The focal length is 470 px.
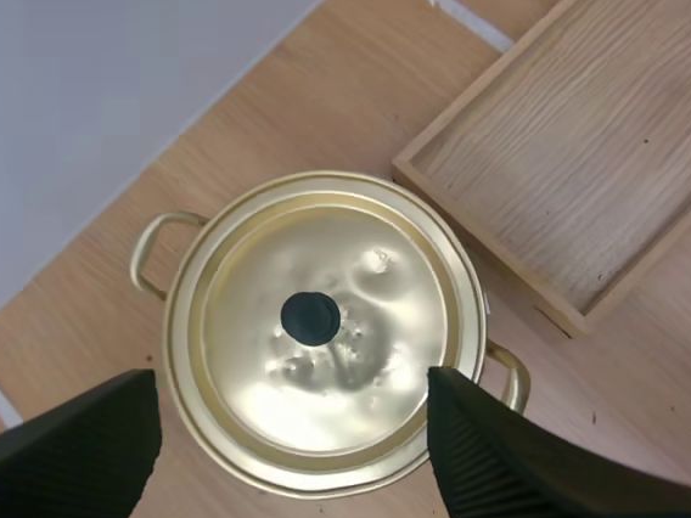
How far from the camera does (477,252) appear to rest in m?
0.353

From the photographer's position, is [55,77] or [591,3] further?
[591,3]

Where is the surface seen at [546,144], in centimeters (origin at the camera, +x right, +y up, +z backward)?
(15.5, 8.8, -36.4)

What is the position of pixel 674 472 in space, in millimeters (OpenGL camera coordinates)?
(203, -132, -288)

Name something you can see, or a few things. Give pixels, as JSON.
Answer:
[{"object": "black knob", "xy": [312, 319]}]

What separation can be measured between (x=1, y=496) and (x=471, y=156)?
360mm

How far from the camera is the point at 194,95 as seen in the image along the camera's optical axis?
350mm

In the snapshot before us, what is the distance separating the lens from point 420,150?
38.8 centimetres

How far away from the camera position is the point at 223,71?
358mm

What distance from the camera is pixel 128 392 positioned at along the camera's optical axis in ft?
0.316

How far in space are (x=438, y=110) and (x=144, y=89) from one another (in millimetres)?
233

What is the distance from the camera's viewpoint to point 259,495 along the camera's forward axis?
34.1 cm

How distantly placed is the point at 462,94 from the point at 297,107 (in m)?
0.148

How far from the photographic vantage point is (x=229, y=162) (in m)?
0.436

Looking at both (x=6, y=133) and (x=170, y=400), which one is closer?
(x=6, y=133)

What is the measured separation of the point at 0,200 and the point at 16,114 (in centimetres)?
6.0

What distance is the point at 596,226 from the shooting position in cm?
33.6

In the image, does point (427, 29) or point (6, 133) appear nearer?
point (6, 133)
